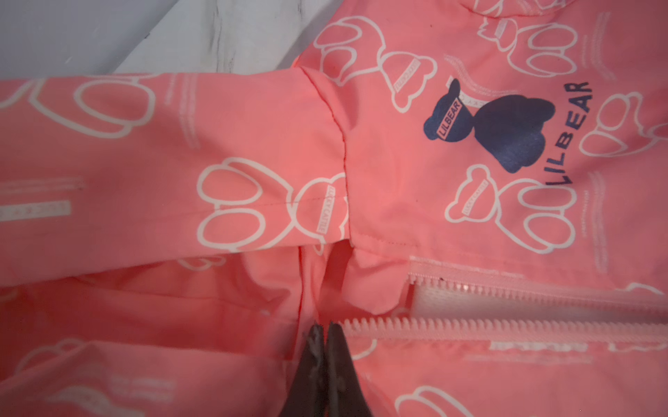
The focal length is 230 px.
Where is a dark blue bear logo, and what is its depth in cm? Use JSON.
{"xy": [509, 120], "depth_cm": 14.0}
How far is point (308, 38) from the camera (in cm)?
16.2
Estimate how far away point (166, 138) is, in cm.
9.9
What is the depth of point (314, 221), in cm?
10.6
